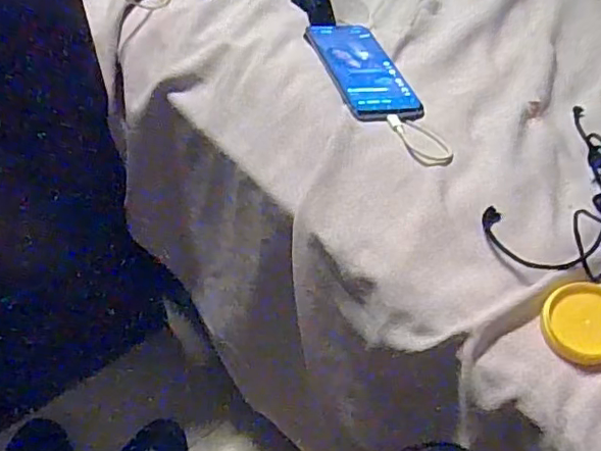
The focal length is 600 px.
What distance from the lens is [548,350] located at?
15.98 inches

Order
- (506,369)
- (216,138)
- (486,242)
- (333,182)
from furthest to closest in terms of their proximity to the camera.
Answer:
(216,138) > (333,182) > (486,242) > (506,369)

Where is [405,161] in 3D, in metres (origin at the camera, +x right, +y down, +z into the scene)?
(0.089, -0.054, 0.507)

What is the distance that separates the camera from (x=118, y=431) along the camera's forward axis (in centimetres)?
80.1

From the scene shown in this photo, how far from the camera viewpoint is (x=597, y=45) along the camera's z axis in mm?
655

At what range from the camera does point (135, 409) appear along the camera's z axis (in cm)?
81.3

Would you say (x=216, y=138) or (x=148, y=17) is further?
(x=148, y=17)

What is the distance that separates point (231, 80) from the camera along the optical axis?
588 millimetres

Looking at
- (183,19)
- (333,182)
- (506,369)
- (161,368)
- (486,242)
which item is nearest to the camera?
(506,369)

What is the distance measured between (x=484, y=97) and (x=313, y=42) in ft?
0.598

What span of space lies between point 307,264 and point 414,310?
0.363 feet

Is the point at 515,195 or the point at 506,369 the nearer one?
the point at 506,369

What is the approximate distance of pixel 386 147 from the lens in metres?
0.518

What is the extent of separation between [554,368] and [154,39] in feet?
1.625

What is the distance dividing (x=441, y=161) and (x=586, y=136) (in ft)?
0.498

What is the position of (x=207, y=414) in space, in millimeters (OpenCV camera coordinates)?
(-128, 263, 842)

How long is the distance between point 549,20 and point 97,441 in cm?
76.4

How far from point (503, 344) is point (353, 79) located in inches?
11.66

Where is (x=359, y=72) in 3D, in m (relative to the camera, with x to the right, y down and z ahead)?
(0.059, -0.151, 0.593)

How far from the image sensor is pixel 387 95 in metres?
0.568

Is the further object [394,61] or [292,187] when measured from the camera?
[394,61]

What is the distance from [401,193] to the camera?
49.2 cm

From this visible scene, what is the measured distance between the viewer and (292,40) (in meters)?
0.616
